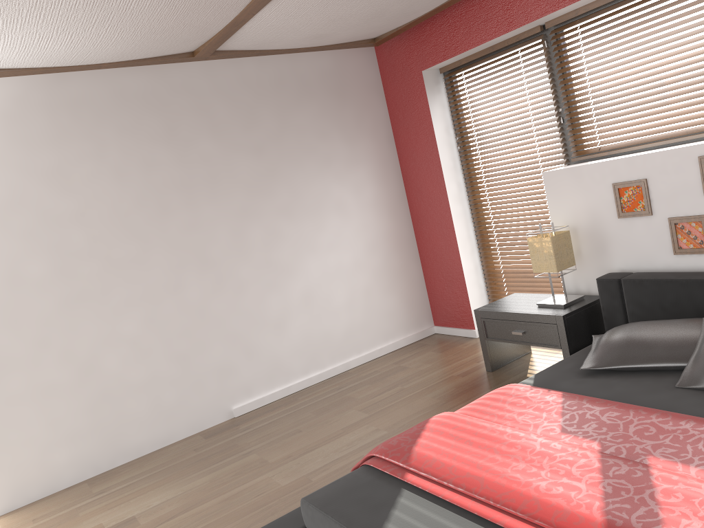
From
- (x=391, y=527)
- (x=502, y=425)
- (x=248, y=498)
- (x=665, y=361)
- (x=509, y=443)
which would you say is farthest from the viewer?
(x=248, y=498)

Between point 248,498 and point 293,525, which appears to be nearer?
point 293,525

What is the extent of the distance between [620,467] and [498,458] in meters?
0.40

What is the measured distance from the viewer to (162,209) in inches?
158

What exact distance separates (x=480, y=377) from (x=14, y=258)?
115 inches

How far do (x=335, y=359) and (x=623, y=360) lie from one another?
244 centimetres

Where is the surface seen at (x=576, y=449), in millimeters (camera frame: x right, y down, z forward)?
(750, 621, 2037)

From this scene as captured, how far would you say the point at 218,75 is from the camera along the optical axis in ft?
13.9

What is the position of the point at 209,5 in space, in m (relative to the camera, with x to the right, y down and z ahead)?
(-0.67, -1.21, 2.87)

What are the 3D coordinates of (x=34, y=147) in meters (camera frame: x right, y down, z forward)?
(-1.88, -0.69, 3.62)

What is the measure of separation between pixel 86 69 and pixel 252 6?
1.12m

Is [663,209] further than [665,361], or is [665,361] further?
[663,209]

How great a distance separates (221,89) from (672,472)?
3.59m

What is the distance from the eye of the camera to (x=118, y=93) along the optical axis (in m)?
3.88

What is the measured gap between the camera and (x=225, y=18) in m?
3.13

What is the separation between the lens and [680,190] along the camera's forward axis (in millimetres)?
3121

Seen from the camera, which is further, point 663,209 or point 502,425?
point 663,209

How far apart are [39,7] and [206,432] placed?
2732 millimetres

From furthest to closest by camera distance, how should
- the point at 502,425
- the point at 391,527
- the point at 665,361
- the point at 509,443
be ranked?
the point at 665,361
the point at 502,425
the point at 509,443
the point at 391,527

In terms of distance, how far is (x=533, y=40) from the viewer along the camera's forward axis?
12.9 ft

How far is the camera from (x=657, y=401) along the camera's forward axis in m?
2.36

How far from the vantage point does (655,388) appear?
247 centimetres

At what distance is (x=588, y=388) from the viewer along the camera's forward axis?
8.63 ft
